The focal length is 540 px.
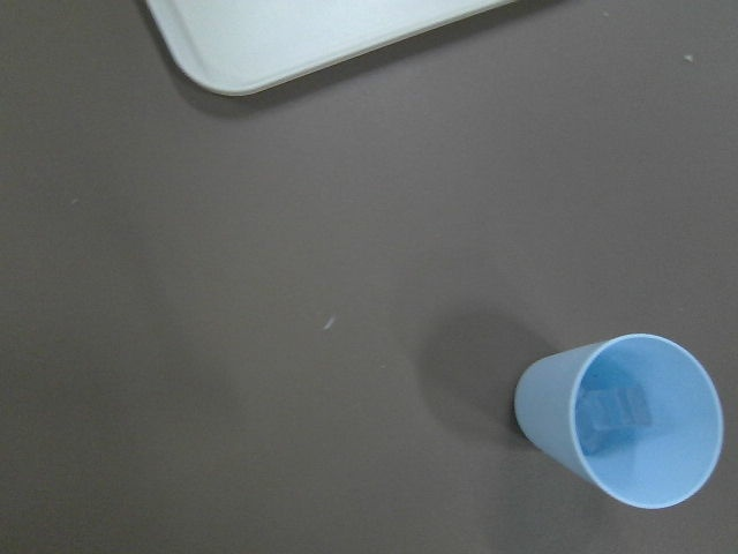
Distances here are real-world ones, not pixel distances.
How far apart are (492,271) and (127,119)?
0.232 m

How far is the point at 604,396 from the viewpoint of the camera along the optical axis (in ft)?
1.018

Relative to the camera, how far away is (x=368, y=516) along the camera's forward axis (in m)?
0.295

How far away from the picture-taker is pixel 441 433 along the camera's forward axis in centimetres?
30.8

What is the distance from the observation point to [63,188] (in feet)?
0.968

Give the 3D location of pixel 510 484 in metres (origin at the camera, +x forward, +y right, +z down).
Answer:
(0.310, 0.081, 0.118)

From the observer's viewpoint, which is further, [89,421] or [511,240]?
[511,240]

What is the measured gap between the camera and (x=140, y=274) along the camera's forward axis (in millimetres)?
295

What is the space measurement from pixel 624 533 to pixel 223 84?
353 mm

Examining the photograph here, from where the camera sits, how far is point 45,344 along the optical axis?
282 mm

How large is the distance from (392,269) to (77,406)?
18.5 cm

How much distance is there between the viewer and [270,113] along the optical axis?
1.051ft

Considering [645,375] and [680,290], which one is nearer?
[645,375]

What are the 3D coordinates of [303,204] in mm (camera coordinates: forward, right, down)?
(315, -39, -44)

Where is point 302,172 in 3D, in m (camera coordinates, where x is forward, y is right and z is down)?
(0.318, -0.040, -0.064)

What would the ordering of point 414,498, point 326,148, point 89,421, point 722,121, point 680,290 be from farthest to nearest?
1. point 722,121
2. point 680,290
3. point 326,148
4. point 414,498
5. point 89,421

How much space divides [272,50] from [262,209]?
0.326ft

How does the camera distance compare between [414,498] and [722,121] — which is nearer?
[414,498]

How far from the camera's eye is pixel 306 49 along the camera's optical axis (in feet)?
1.079

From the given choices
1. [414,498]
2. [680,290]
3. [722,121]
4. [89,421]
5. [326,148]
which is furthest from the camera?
[722,121]

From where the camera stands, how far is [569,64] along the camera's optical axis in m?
0.358

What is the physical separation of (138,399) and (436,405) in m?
0.163

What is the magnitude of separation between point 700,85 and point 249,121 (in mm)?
310
